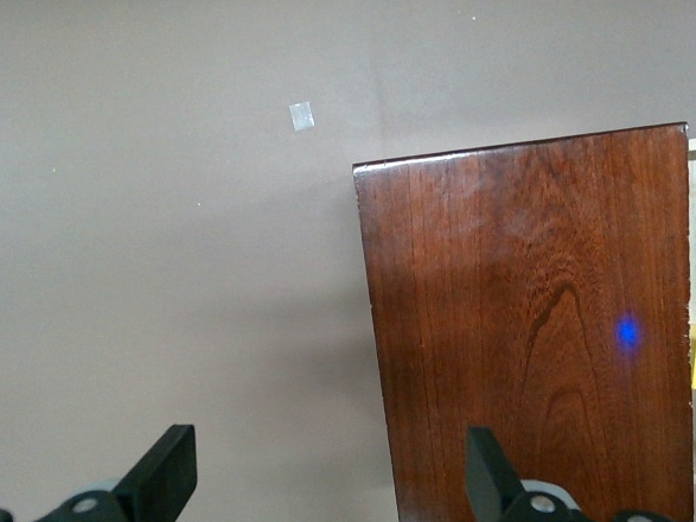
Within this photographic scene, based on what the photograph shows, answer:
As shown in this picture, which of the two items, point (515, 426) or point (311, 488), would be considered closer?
point (515, 426)

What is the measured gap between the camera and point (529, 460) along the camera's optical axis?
38.6 centimetres

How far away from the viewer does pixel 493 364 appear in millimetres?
374

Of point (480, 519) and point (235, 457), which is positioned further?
point (235, 457)

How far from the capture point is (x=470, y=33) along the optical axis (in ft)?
1.738

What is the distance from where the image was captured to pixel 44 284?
59.8 centimetres

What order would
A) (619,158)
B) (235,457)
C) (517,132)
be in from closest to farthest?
(619,158) < (517,132) < (235,457)

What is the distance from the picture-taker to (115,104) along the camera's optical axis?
55.9 centimetres

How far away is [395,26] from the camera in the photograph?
53.2 cm

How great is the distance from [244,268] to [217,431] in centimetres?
22.7

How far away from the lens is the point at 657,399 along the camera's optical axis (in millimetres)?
373

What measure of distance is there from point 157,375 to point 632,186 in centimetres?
58.0

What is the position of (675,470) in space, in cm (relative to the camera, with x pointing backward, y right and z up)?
(-38.3, 28.1, -18.0)

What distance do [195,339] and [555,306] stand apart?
44.1 centimetres

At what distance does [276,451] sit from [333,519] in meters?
0.127

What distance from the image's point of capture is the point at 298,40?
21.23 inches

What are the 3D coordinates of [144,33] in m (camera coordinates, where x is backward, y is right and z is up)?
(-0.545, -0.240, 0.267)

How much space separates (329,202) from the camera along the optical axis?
566mm

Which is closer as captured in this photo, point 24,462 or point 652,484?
point 652,484

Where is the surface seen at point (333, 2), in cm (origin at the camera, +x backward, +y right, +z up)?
(-53.1, -1.6, 29.9)

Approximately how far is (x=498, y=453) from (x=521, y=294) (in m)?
0.258

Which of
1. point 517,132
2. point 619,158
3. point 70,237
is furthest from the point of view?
point 70,237

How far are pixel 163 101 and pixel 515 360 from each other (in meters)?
0.487
